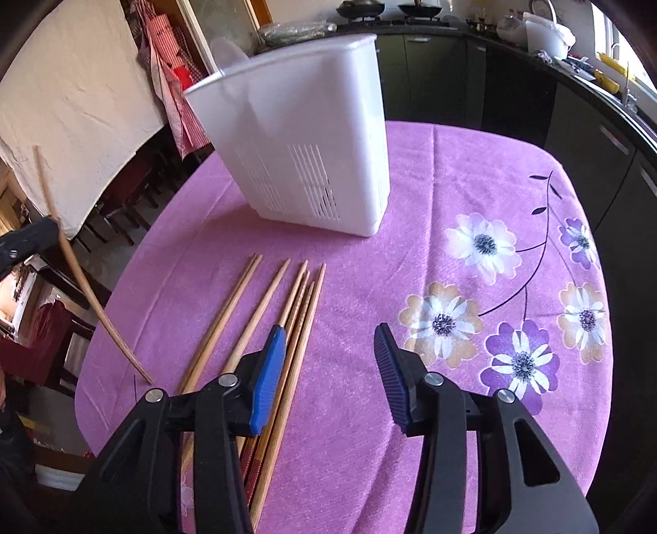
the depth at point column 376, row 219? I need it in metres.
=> 0.201 metres
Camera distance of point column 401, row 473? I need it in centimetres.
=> 11.7 centimetres
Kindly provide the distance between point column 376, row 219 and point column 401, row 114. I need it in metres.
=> 1.673 metres
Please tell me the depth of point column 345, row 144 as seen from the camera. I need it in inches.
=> 5.5 inches
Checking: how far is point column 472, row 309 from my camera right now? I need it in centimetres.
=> 16.3 centimetres
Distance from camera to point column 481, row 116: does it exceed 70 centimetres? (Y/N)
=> Y
